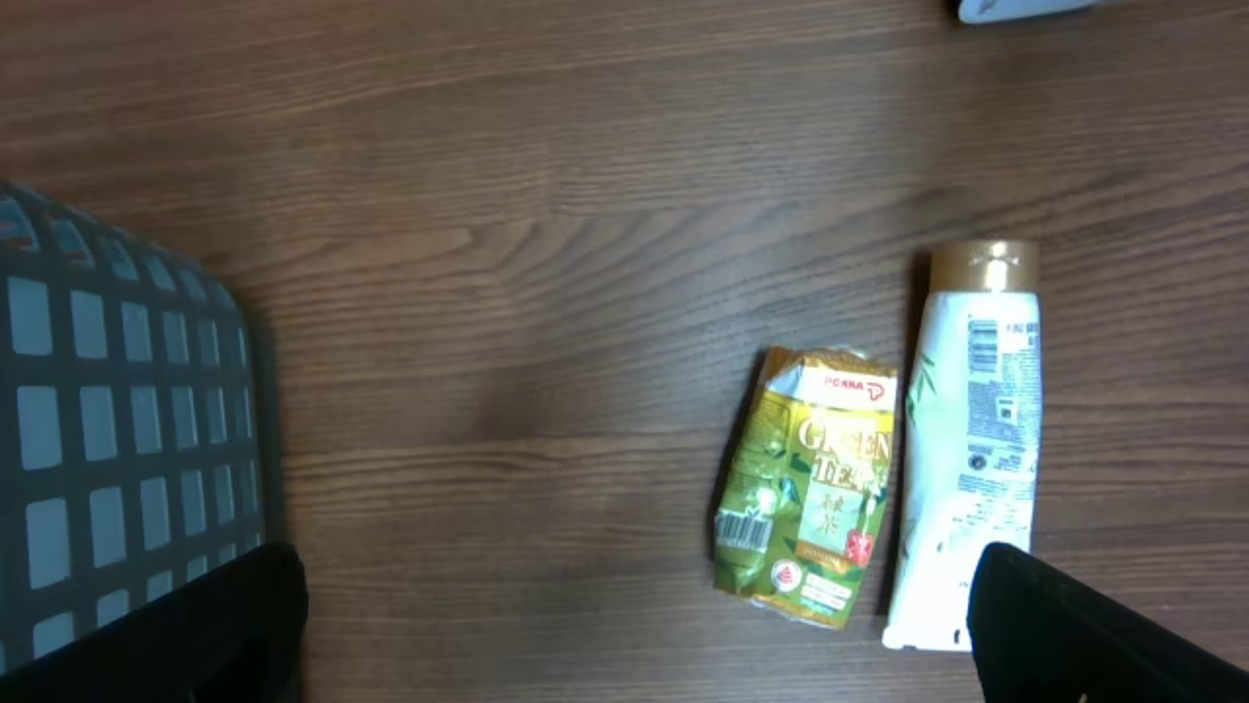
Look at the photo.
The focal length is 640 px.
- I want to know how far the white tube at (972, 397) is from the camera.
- ~12 in
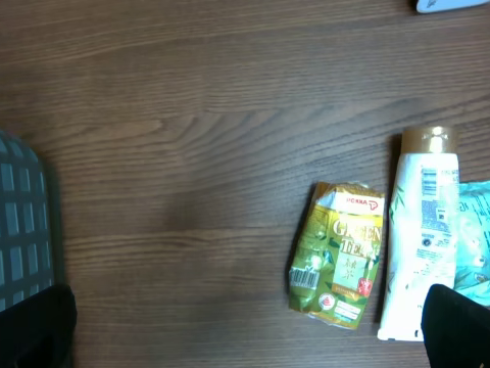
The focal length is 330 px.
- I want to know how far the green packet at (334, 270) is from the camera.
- ~12 in
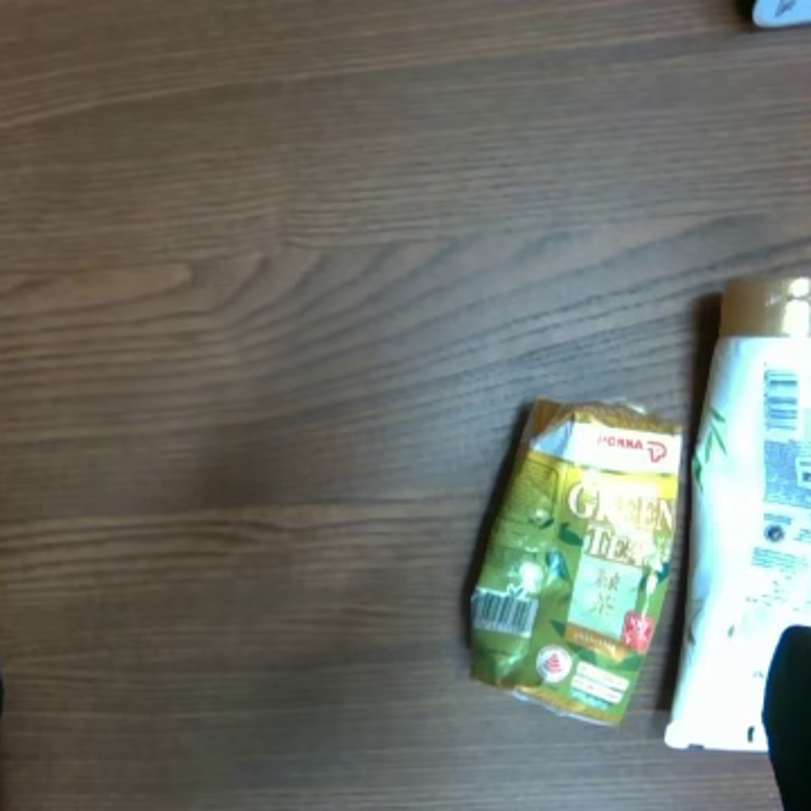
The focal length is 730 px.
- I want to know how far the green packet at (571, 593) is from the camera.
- ~12 in
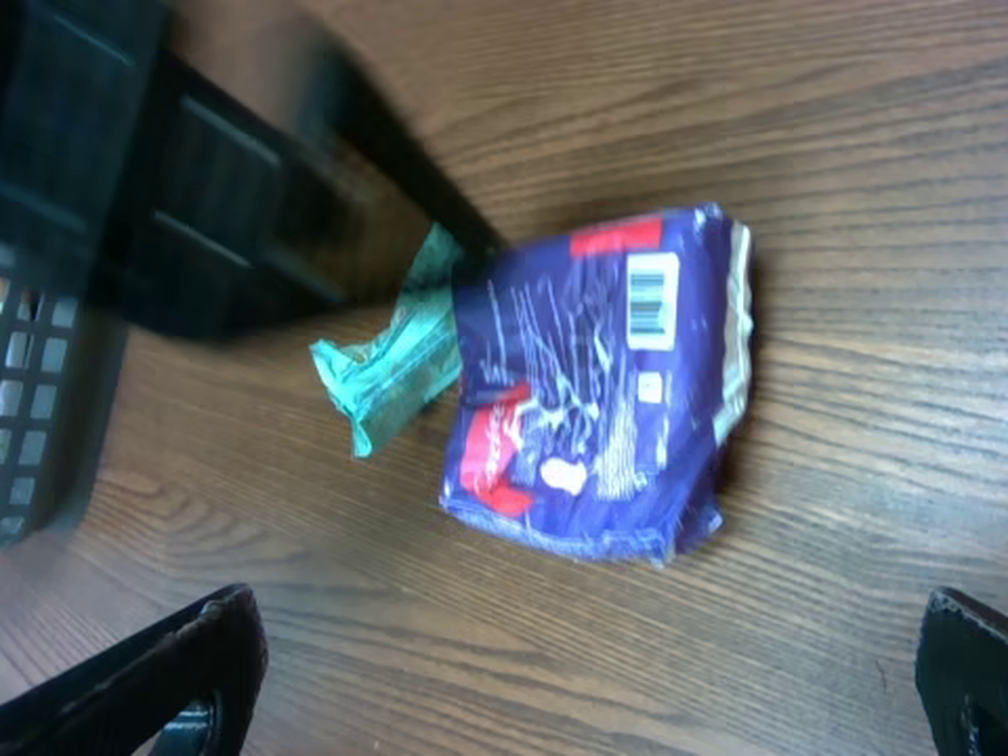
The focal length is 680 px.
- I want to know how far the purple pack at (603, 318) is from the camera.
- ~10 in
